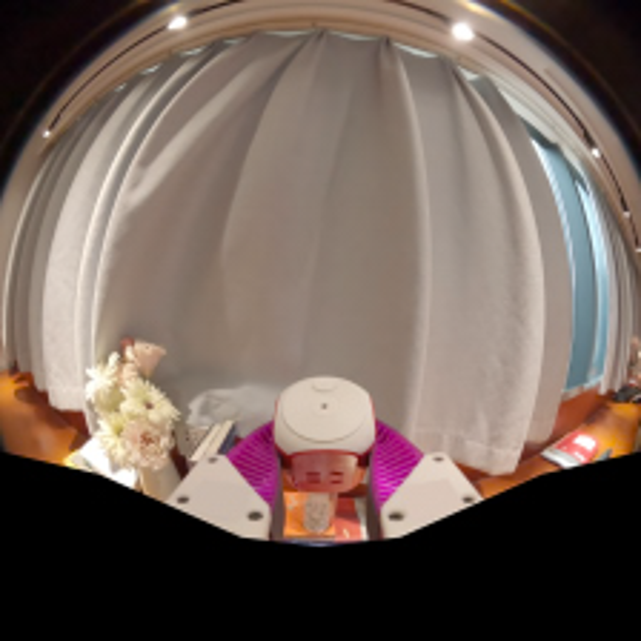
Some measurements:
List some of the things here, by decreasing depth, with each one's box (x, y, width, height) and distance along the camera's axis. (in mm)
- book: [283, 492, 86, 52]; 437 mm
- book: [206, 421, 29, 34]; 420 mm
- white vase: [137, 458, 43, 43]; 327 mm
- flower bouquet: [86, 338, 94, 134]; 275 mm

